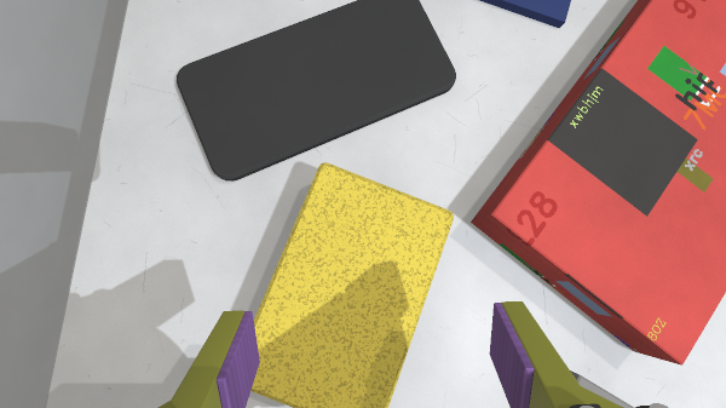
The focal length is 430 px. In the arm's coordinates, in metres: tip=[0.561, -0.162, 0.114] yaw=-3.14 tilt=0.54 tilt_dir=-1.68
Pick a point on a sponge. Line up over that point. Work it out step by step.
Sponge: at (347, 299)
Where the gripper would land: (364, 312)
Gap right in the image ≈ -0.007 m
Gap up in the image ≈ 0.006 m
Image right, in the arm's axes = (cos(yaw), sin(yaw)) = (cos(-3.14), sin(-3.14)) = (-1.000, -0.002)
Image up, in the arm's axes = (-sin(yaw), cos(yaw)) = (0.002, -1.000)
Move = gap right × image right + gap up × image up = -0.007 × (-1.000, -0.002) + 0.006 × (0.002, -1.000) = (0.007, -0.006) m
New position = tip + move = (0.561, -0.162) + (0.007, -0.006) = (0.568, -0.168) m
Distance to move = √(0.007² + (-0.006)²) = 0.009 m
Already lined up (within 0.02 m)? 0.009 < 0.02, so yes
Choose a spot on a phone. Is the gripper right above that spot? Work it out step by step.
Phone: at (313, 81)
Where the gripper would land: (364, 312)
Gap right in the image ≈ -0.024 m
Gap up in the image ≈ 0.125 m
Image right, in the arm's axes = (cos(yaw), sin(yaw)) = (cos(-3.14), sin(-3.14)) = (-1.000, -0.002)
Image up, in the arm's axes = (-sin(yaw), cos(yaw)) = (0.002, -1.000)
Move = gap right × image right + gap up × image up = -0.024 × (-1.000, -0.002) + 0.125 × (0.002, -1.000) = (0.024, -0.125) m
New position = tip + move = (0.561, -0.162) + (0.024, -0.125) = (0.585, -0.287) m
Distance to move = √(0.024² + (-0.125)²) = 0.127 m
Lined up (within 0.02 m)? 0.127 ≥ 0.02, so no
